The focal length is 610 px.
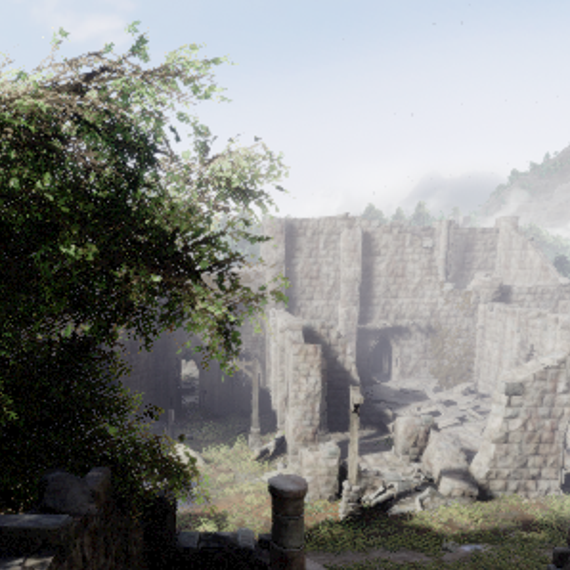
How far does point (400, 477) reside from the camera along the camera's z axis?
78.8 feet

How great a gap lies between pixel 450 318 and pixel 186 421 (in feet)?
63.5

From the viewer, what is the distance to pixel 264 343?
141 ft

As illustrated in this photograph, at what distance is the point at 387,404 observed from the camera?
35480 millimetres

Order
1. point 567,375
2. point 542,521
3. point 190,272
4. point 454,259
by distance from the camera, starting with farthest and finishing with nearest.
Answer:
point 454,259, point 567,375, point 542,521, point 190,272

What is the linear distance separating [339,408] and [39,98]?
1191 inches

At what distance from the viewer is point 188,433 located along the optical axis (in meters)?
35.6

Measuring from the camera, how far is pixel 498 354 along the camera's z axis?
41.8m

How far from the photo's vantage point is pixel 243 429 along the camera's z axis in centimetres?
3539

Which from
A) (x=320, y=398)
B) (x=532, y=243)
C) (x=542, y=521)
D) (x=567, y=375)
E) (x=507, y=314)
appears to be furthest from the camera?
(x=532, y=243)

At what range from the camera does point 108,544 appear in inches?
279

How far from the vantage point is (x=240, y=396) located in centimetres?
4294

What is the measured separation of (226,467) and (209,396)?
49.2 feet

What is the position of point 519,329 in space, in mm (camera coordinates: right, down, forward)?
(13503, 3026, 38894)

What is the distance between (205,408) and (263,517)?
67.4 feet

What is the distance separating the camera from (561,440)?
24241mm

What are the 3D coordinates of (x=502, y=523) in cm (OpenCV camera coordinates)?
(743, 836, 2157)

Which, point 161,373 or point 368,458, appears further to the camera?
point 161,373

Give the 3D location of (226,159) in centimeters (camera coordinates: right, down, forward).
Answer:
(-103, -198, 1055)

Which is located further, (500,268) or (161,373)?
(500,268)

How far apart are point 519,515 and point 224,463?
12.7 metres

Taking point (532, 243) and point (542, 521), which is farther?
point (532, 243)

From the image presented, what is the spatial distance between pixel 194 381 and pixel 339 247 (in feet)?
75.6
